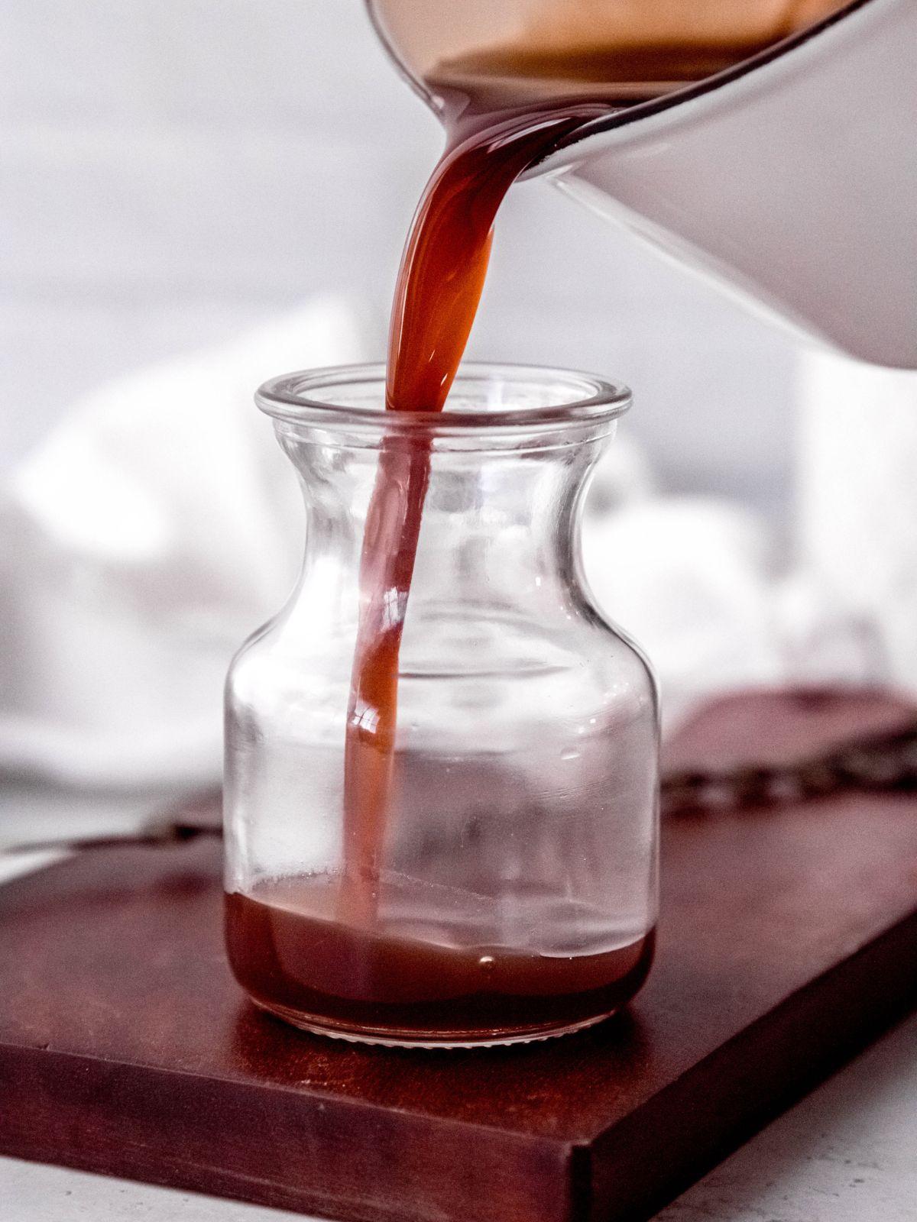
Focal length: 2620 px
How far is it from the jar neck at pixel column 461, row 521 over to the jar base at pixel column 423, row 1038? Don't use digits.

nine centimetres

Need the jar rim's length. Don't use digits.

six centimetres

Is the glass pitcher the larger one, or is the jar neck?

the glass pitcher

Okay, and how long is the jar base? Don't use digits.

six centimetres

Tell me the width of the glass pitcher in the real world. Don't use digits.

seven centimetres

